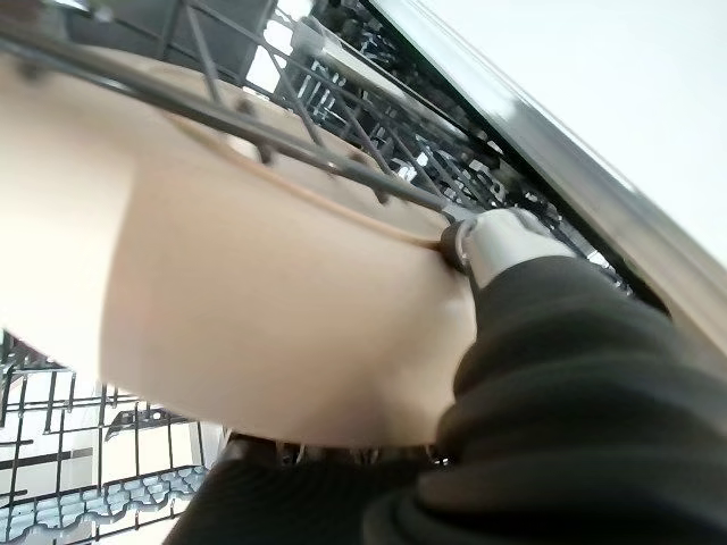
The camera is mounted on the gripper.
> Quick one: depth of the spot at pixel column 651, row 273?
17 centimeters.
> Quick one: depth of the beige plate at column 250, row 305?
8 centimeters.
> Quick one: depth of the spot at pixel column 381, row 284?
9 centimeters.
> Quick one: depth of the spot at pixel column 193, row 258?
8 centimeters.
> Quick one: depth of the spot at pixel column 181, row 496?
38 centimeters.
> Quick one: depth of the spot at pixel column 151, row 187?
7 centimeters.
